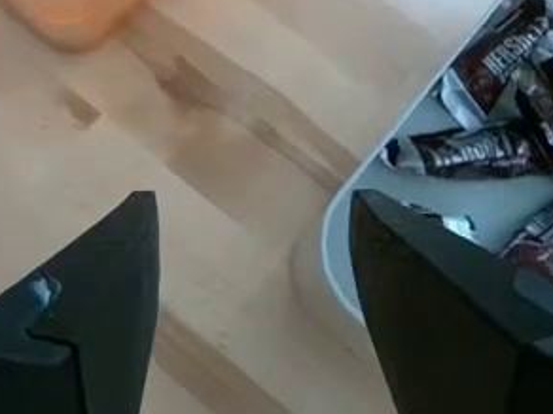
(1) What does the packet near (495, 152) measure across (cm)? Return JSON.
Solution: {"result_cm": 2.0}
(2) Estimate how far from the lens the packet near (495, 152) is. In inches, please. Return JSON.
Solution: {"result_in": 10.2}
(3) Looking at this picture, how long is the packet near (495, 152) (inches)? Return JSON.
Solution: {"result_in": 2.6}
